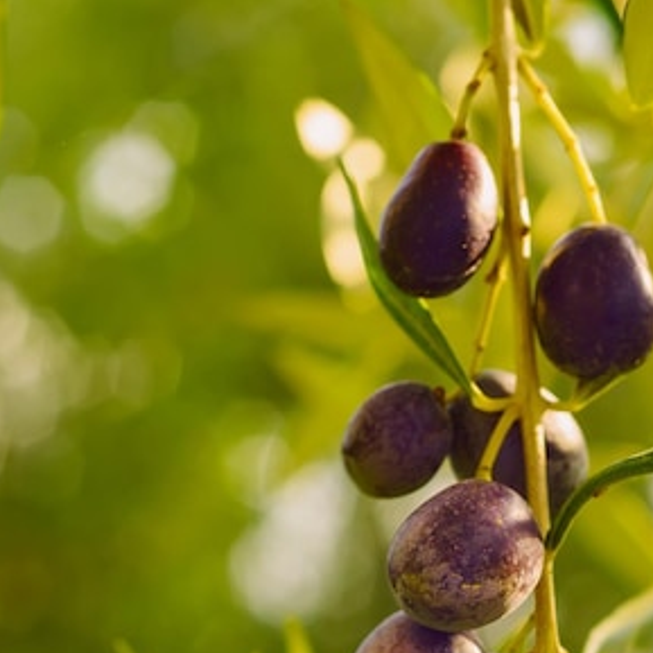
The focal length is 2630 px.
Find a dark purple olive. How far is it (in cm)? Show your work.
Pixel: (466, 556)
Endpoints: (401, 604), (529, 509)
Apparent size = √((529 - 401)² + (604 - 509)²) = 159 px
Physical size ≈ 1.9 cm
Depth = focal length · physical size / apparent size = 2630 · 1.9 / 159 = 31.4 cm
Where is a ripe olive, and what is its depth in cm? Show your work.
Pixel: (439, 220)
Endpoints: (412, 292), (468, 143)
Apparent size = √((468 - 412)² + (292 - 143)²) = 159 px
Physical size ≈ 2.0 cm
Depth = focal length · physical size / apparent size = 2630 · 2.0 / 159 = 33.1 cm
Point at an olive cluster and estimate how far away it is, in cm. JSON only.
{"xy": [464, 545], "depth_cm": 30.6}
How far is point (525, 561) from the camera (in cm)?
31.0
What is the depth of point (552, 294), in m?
0.332
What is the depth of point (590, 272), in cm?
32.9
